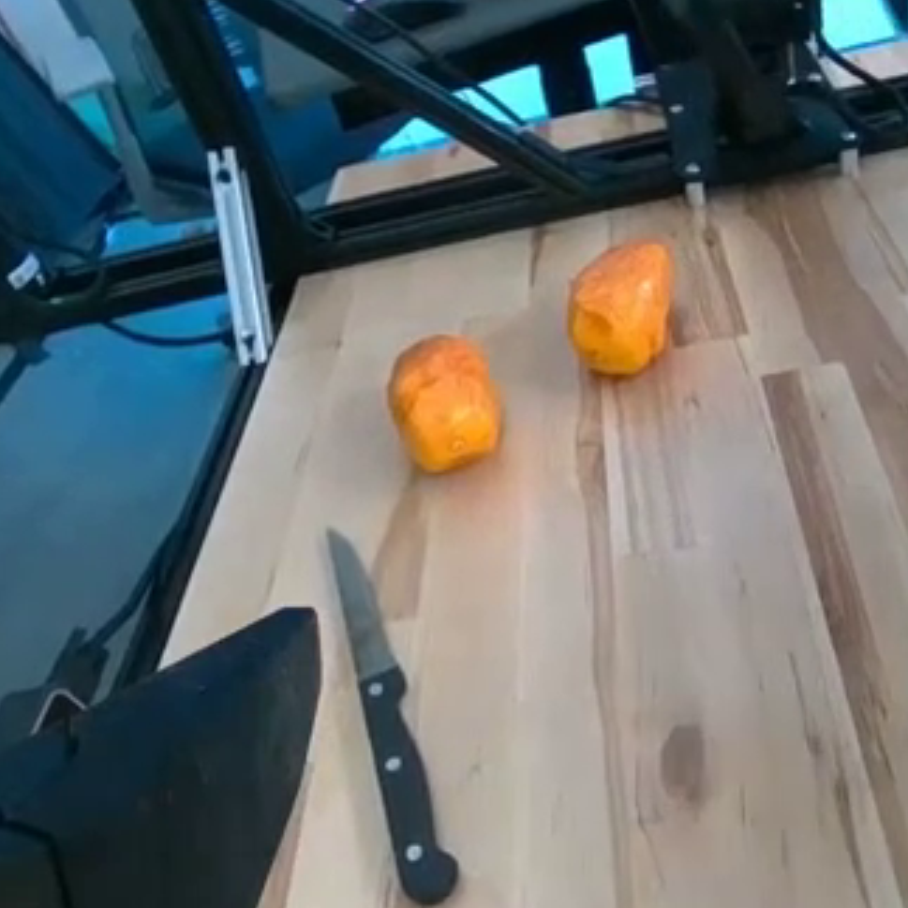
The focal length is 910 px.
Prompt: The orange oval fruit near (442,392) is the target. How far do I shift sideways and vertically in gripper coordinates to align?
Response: left by 6.9 cm, down by 6.6 cm

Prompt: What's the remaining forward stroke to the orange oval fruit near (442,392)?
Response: 36.2 cm

